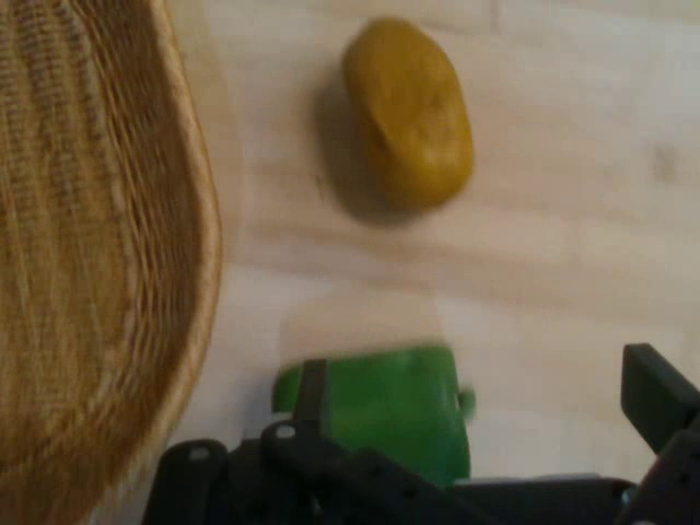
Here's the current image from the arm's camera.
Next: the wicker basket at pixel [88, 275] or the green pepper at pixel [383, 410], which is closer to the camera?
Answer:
green pepper
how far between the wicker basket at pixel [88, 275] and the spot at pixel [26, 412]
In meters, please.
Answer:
0.067
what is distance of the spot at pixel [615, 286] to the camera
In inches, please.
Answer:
13.2
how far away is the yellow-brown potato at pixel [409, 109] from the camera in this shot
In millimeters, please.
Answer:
295
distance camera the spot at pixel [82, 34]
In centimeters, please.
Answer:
33.8
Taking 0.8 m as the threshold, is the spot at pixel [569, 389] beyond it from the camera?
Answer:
no
